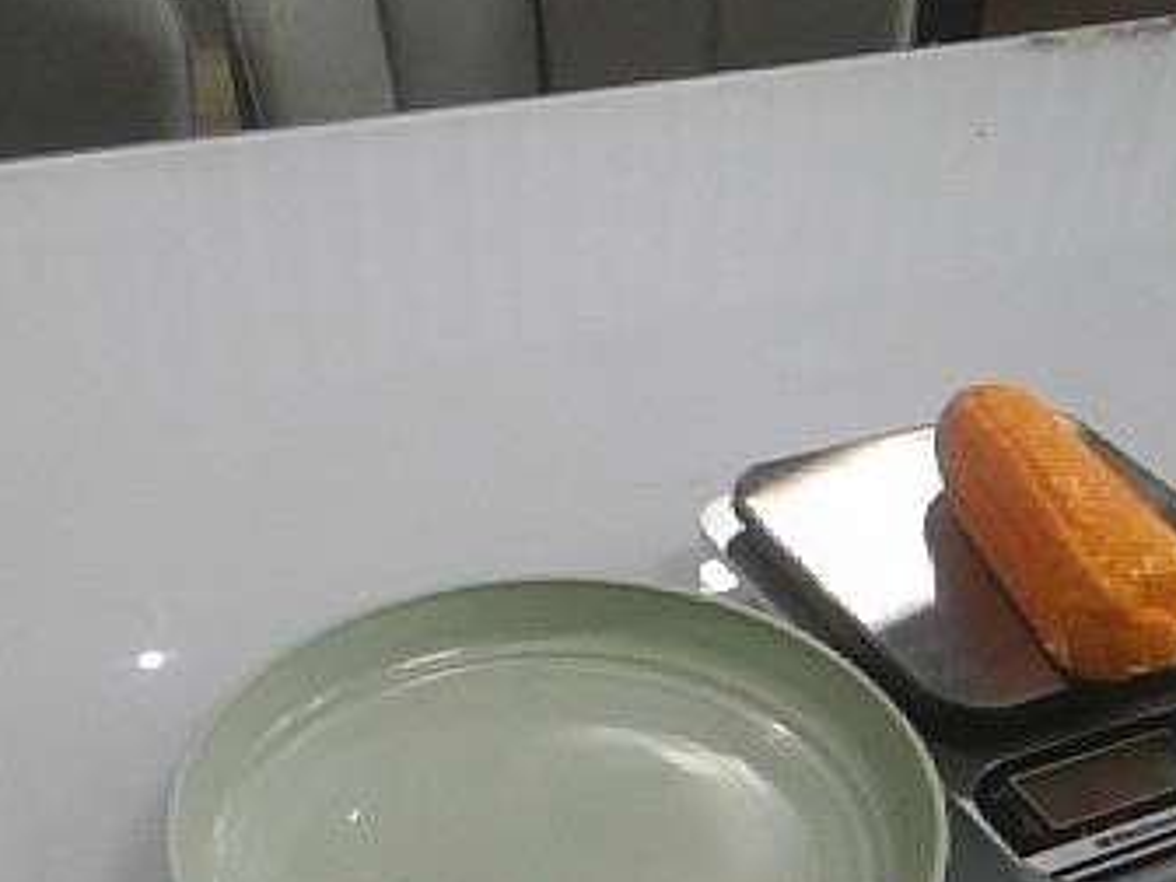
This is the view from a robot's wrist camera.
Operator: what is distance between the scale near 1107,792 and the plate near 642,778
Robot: approx. 5.0 inches
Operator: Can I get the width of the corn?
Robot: approx. 1.7 inches
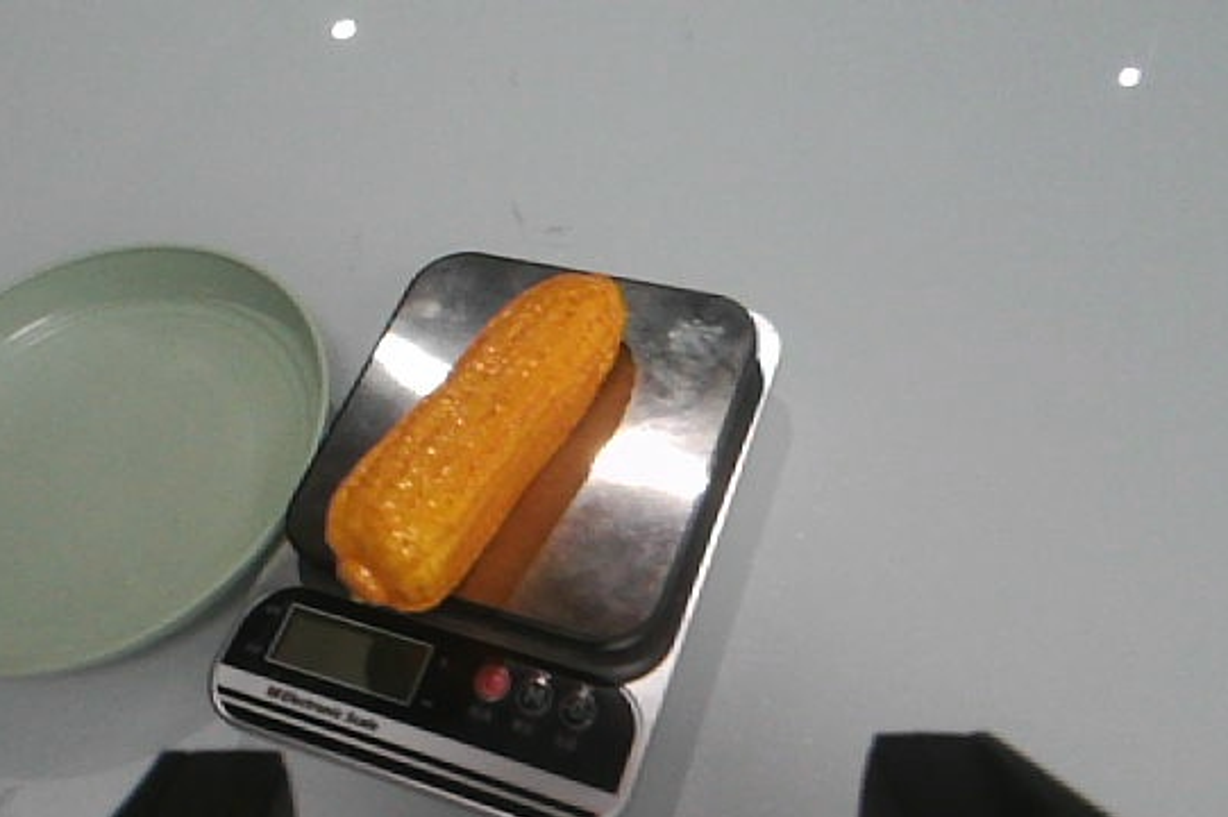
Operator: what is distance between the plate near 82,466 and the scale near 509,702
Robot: approx. 8.4 inches
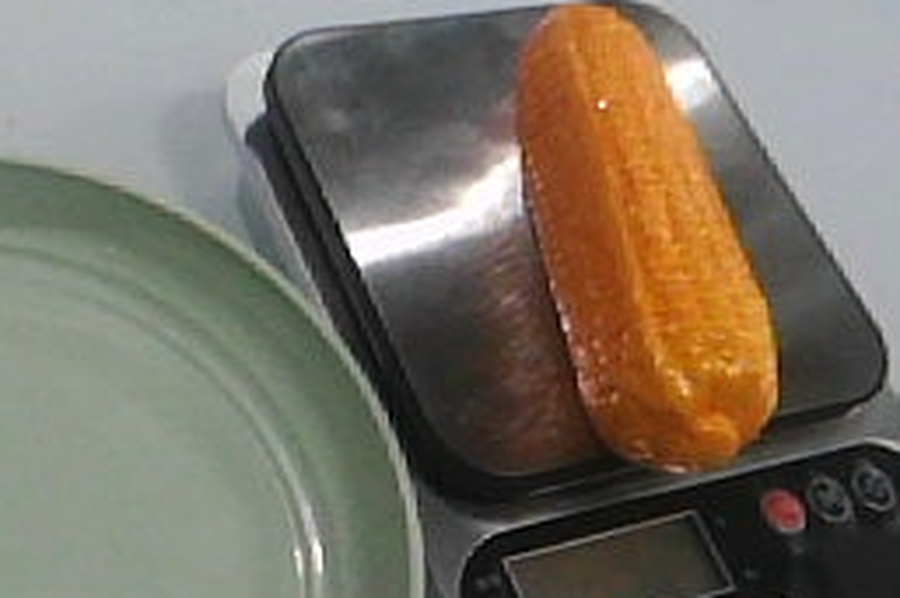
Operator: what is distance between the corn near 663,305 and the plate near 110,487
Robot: approx. 5.2 inches
